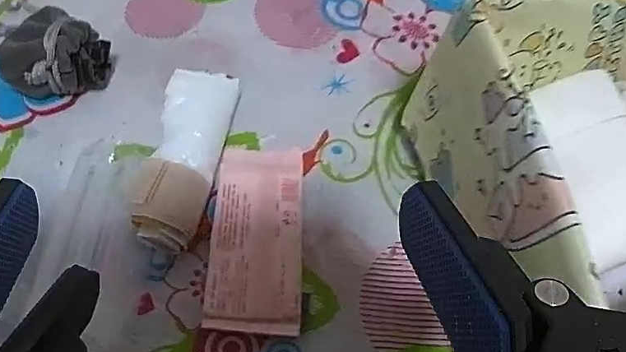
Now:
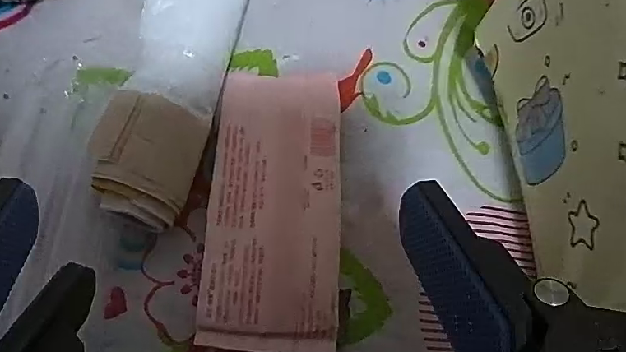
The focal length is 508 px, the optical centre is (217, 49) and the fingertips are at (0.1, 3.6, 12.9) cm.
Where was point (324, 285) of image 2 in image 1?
[290, 288]
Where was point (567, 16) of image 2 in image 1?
[450, 101]
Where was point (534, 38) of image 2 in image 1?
[435, 117]
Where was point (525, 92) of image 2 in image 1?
[433, 155]
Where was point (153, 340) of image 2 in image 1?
[172, 329]
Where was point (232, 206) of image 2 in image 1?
[227, 235]
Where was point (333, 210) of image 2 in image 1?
[296, 238]
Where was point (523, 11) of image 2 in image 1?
[428, 98]
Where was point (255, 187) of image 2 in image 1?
[243, 222]
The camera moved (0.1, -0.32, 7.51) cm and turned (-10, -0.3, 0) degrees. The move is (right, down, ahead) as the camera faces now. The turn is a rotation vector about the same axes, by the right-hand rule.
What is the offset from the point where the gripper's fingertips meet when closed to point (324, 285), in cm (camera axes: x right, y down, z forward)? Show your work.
Same point in image 1: (290, 288)
Lens distortion: significant, but it mostly cancels in the depth
With the camera's turn undone = (290, 288) rotated by (10, 0.3, 0) degrees = (288, 187)
Shift in y = 187 - 285 = -98 px
Pixels from centre = 187 - 49 = 138 px
Depth = (focal length * move down - pixels from centre * move ahead) / shift = (508 * (-0.32) - 138 * 7.51) / (-98) = (-162.56 - 1036.38) / (-98) = -1198.94 / (-98) = 12.2 cm
Right of the camera ≈ 2.8 cm
Down from the camera ≈ 6.3 cm
Offset = (right, down, depth) - fingertips = (2.8, 6.3, 12.2) - (0.1, 3.6, 12.9) = (2.7, 2.7, -0.7) cm
Between the fingers? no
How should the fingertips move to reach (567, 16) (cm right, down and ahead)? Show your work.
Same point in image 1: (450, 101)
Lens distortion: too large to triangulate
Estimated depth ≈ 11.0 cm
Right of the camera ≈ 9.2 cm
Down from the camera ≈ -0.9 cm
Offset = (right, down, depth) - fingertips = (9.2, -0.9, 11.0) - (0.1, 3.6, 12.9) = (9.1, -4.5, -1.9) cm
Between the fingers? no
